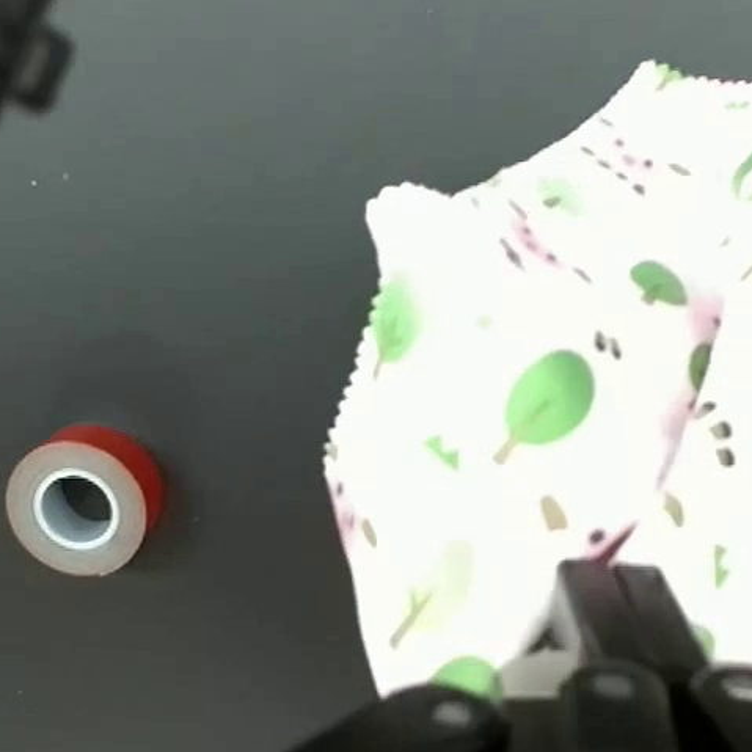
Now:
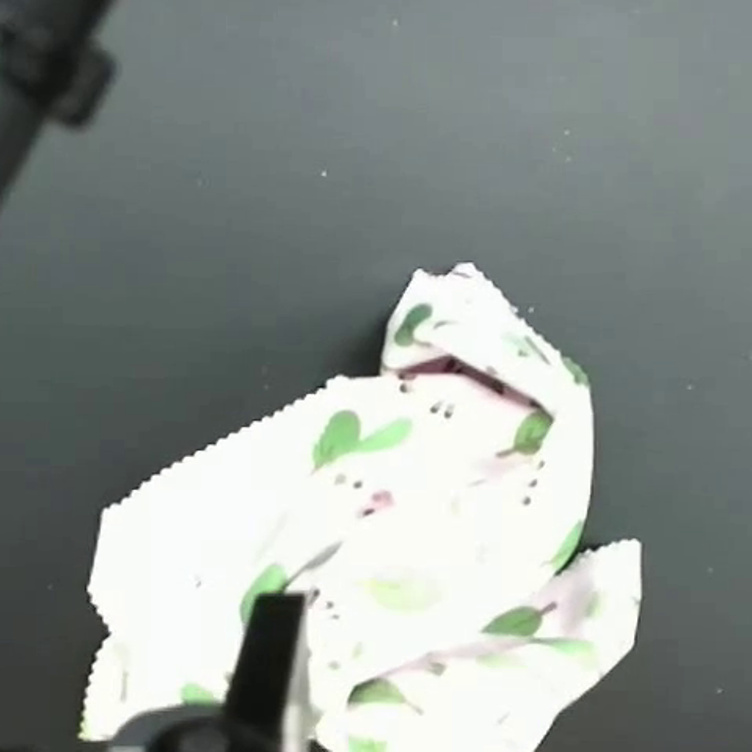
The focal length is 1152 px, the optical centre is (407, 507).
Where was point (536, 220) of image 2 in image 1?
out of view
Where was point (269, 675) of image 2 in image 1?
on the gripper
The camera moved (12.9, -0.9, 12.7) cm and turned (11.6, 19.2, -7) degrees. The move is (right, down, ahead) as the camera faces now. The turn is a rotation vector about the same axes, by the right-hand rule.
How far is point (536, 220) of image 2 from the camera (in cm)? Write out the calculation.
Match in image 1: out of view, so can't triangulate
Depth by eye: about 32.2 cm
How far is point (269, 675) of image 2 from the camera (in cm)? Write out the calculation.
Match in image 1: it moves with the camera, so can't triangulate
Depth by eye: about 13.3 cm
